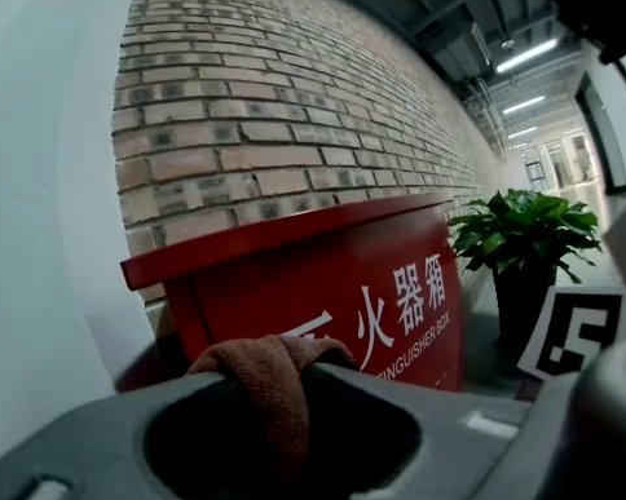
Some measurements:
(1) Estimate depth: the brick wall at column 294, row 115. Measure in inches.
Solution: 16.9 inches.
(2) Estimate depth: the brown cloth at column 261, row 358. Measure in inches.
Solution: 3.0 inches.
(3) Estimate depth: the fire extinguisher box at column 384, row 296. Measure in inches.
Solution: 6.7 inches.
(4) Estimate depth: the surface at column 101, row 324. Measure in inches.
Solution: 3.6 inches.
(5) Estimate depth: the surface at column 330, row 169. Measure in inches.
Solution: 18.2 inches.
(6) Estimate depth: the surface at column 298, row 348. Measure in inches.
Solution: 3.5 inches.
